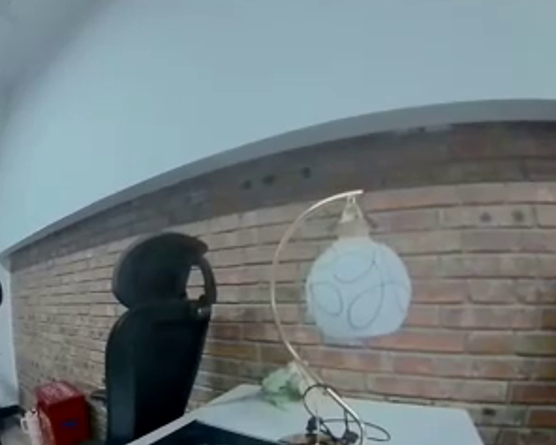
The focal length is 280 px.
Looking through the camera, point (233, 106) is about 85 cm away.
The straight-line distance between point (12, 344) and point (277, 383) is 253 cm.
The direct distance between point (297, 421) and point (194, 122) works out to 88 cm.
